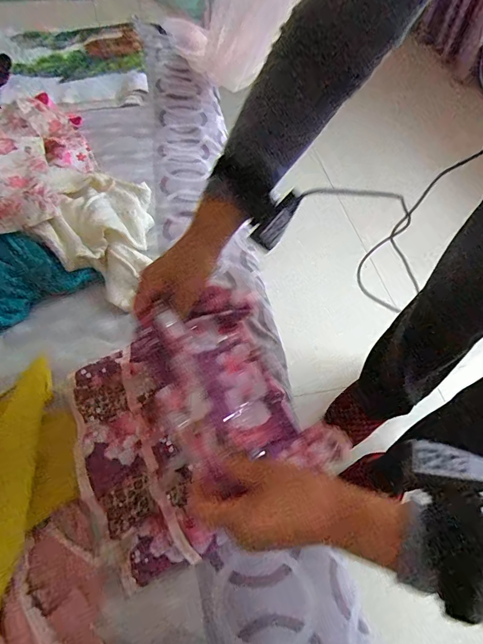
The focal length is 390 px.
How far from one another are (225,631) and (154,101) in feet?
3.172

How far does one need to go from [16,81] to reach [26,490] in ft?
3.248

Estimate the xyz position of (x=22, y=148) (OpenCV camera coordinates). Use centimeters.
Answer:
(-33.1, -26.1, 59.0)

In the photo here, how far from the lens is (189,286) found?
0.425 meters

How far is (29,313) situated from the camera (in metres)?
0.559

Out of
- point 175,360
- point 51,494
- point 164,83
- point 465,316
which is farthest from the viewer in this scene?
point 164,83

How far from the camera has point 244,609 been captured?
38.3 cm

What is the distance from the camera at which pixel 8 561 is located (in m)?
0.371

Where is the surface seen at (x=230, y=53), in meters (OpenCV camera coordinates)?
(-0.018, -0.454, 0.662)

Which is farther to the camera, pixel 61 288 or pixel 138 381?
pixel 61 288

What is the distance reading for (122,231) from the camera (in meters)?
0.582

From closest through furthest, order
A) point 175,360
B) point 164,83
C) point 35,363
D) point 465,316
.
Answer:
point 175,360
point 35,363
point 465,316
point 164,83

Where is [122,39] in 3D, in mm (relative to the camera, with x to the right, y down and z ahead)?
(-294, -700, 971)

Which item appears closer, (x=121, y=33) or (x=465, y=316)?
(x=465, y=316)

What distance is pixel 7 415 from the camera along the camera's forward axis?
47.3 cm

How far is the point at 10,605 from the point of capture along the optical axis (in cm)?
35.3

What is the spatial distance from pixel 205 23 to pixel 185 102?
0.670 feet

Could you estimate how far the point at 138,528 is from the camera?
400 mm

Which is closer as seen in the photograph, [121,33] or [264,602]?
[264,602]

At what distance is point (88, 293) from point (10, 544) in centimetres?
32.7

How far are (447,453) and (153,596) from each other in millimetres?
313

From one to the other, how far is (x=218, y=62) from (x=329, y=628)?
2.793ft

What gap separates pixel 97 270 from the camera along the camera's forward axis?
579mm
